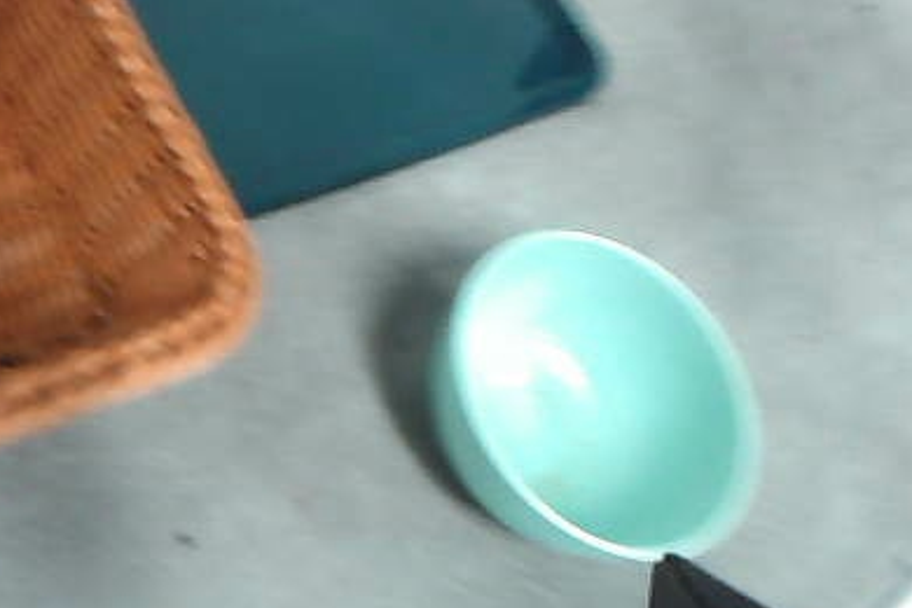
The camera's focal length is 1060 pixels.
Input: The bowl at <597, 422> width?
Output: The true width of the bowl at <597, 422> is 12.2 centimetres.
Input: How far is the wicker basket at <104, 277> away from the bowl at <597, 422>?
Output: The 3D distance between the wicker basket at <104, 277> and the bowl at <597, 422> comes to 20.6 centimetres.
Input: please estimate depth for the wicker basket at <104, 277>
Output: In camera coordinates, the wicker basket at <104, 277> has a depth of 35.4 centimetres.
